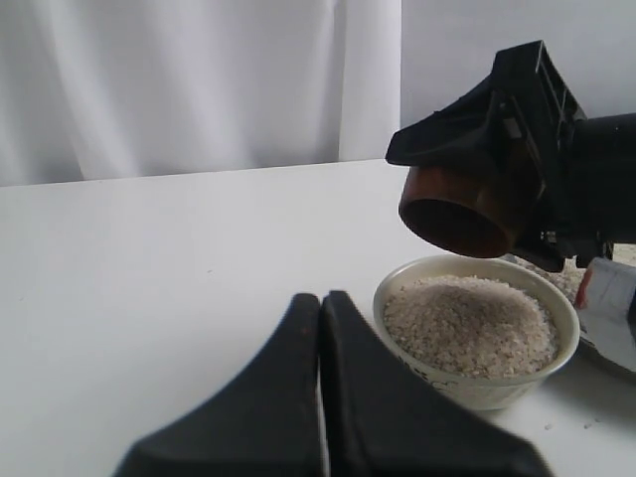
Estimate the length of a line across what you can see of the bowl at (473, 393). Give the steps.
True size ≈ 12.5 cm
Edges: (402, 266), (547, 377)
Apparent size = √((547 − 402)² + (377 − 266)²) = 183 px
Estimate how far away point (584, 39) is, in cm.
64.2
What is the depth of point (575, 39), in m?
0.642
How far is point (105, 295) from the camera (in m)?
0.464
